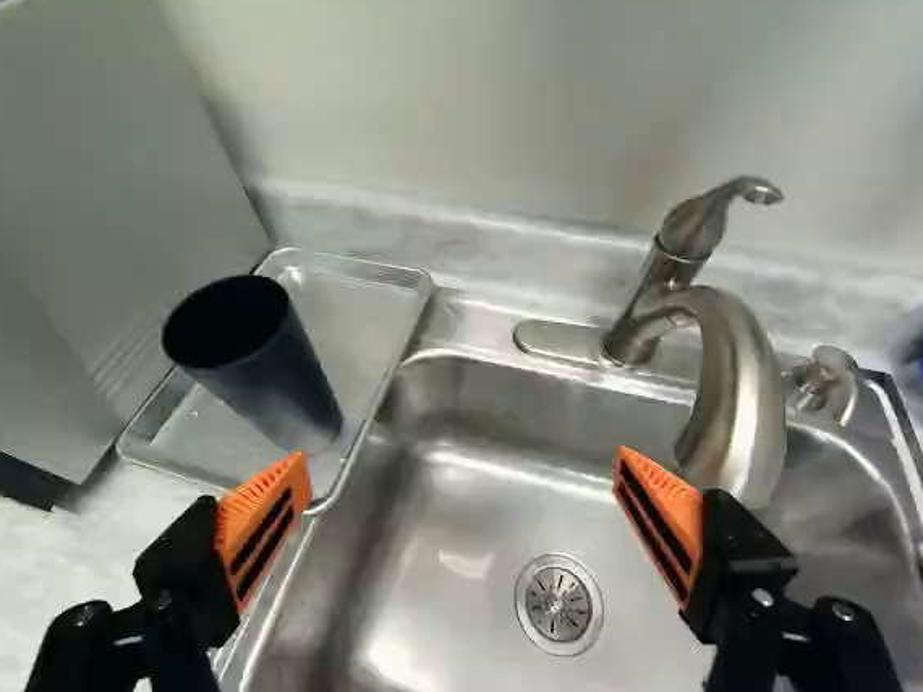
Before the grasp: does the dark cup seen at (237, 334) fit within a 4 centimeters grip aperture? No.
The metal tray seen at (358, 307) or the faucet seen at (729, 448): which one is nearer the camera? faucet
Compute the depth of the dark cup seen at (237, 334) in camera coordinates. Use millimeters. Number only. 322
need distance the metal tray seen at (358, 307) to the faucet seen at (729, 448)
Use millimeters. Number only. 429
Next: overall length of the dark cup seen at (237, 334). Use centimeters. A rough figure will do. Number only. 16
